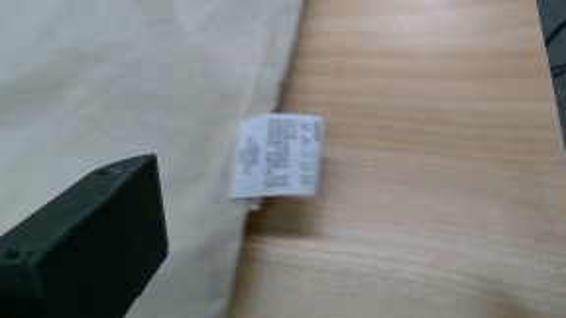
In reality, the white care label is 2.6cm wide.
